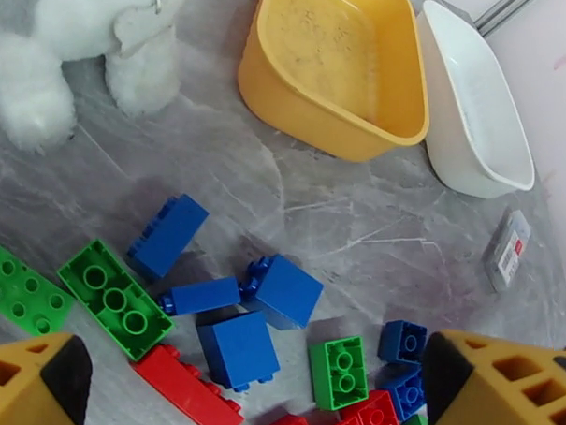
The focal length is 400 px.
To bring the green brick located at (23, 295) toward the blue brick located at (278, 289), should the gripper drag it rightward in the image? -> Yes
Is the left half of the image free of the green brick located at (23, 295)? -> No
